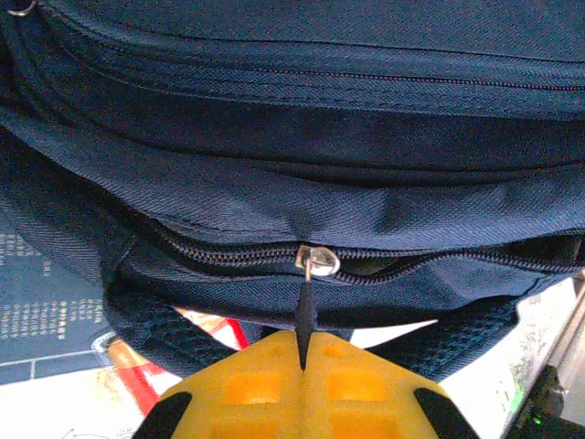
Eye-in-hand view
> Let me know the depth of the spot at (525, 231).
(A) 18.1 centimeters
(B) 11.7 centimeters
(C) 28.0 centimeters
(B) 11.7 centimeters
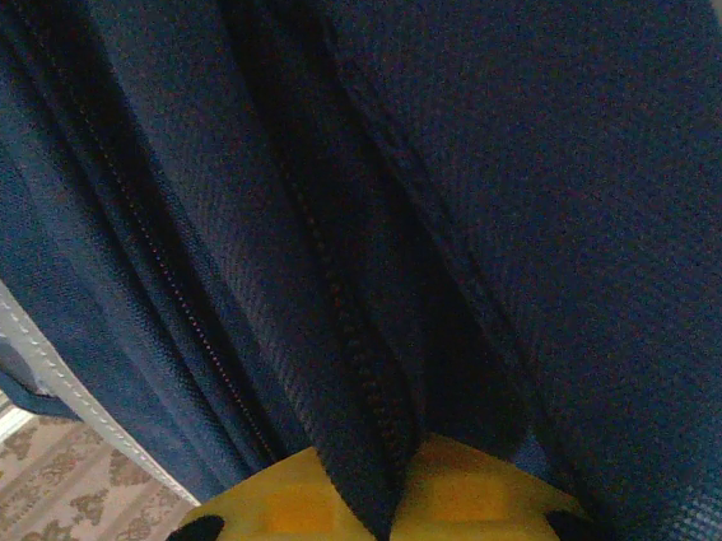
> Let me know the depth of the spot at (385, 189).
(A) 3.5 centimeters
(B) 12.5 centimeters
(C) 1.8 centimeters
(D) 6.6 centimeters
(D) 6.6 centimeters
